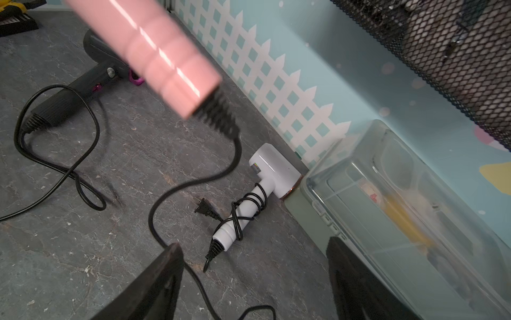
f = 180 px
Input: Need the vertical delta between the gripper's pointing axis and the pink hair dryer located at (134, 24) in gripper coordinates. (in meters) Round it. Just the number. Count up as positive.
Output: 0.10
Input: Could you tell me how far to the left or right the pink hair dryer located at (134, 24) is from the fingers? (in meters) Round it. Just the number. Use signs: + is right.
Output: -0.06
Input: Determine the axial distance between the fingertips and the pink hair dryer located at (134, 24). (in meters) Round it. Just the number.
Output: 0.04
